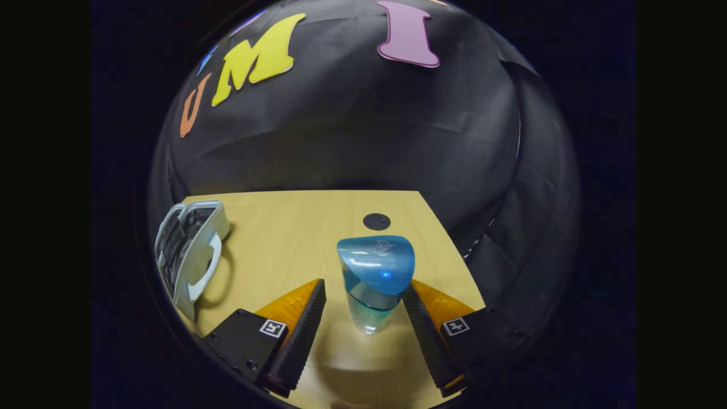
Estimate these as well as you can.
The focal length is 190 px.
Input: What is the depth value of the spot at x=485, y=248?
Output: 67.7 cm
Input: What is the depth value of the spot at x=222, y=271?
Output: 25.9 cm
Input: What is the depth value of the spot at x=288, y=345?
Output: 6.4 cm
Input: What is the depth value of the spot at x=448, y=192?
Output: 57.8 cm
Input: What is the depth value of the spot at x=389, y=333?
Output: 19.6 cm
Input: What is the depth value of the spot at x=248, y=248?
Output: 31.4 cm
